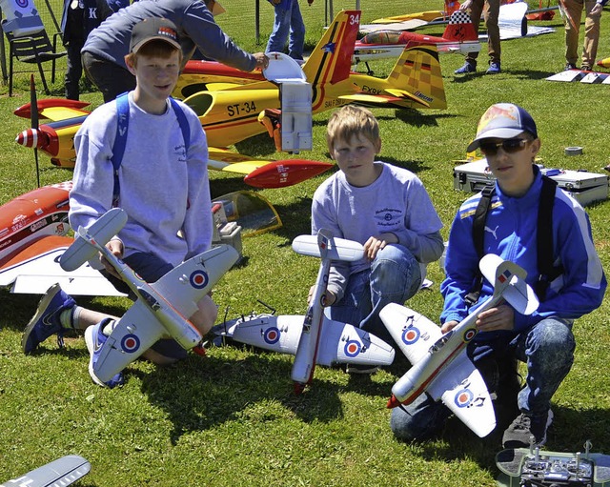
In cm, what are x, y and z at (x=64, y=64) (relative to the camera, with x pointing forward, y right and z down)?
(1659, -522, -388)

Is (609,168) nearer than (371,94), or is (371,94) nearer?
(609,168)

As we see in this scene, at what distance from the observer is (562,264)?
3131 mm

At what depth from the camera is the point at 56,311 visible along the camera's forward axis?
4398mm

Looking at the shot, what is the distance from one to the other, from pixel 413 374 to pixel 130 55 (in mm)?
2134

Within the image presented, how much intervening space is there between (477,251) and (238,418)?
1.36 metres

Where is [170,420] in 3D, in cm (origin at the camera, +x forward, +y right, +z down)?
(362, -64, 84)

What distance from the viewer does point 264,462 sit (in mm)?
3254

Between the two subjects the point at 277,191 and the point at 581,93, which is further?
the point at 581,93

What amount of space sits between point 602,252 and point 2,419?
4054 mm

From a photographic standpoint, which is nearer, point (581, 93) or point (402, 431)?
point (402, 431)

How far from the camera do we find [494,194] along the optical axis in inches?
130

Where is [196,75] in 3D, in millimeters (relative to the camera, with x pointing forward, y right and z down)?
(9055, -1280, -1985)

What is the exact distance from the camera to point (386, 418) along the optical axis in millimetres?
3535

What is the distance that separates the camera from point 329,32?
930cm

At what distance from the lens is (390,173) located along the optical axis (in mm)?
3955

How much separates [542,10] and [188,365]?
18.7 meters

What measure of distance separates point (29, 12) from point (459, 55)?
8.00 m

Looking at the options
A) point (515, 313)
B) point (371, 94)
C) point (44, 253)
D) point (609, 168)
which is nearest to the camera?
point (515, 313)

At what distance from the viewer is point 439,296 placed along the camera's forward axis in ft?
16.0

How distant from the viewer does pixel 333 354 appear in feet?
12.8

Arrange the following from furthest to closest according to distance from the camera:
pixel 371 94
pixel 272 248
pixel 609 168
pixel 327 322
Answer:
pixel 371 94
pixel 609 168
pixel 272 248
pixel 327 322

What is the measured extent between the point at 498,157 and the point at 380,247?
88 cm
